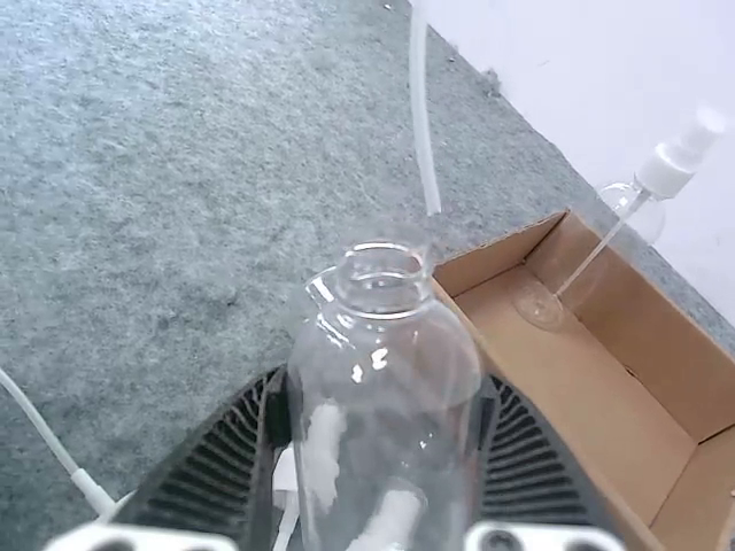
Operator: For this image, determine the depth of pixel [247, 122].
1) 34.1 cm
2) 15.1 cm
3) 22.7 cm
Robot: 1)
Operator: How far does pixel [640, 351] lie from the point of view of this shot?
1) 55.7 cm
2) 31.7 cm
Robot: 2)
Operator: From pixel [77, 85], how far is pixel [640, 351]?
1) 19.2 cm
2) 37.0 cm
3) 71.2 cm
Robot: 2)
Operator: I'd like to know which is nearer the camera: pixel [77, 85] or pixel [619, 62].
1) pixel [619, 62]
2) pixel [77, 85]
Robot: 2)
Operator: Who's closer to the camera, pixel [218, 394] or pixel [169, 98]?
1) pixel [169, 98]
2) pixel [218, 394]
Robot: 2)
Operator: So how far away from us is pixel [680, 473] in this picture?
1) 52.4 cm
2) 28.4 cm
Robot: 2)
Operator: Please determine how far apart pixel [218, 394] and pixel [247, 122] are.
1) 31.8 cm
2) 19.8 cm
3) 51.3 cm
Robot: 2)
